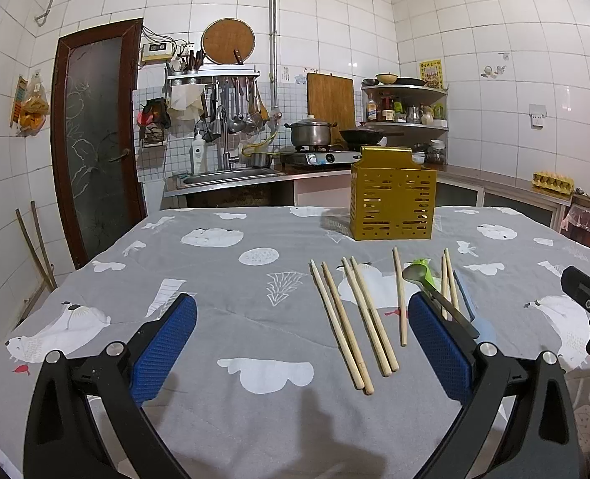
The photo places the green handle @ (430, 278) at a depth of 29.9 cm.
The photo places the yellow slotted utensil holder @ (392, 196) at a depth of 42.0 cm.
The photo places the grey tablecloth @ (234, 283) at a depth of 32.1 cm.
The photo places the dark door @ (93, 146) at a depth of 117.1 cm.
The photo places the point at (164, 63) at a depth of 117.4 cm.
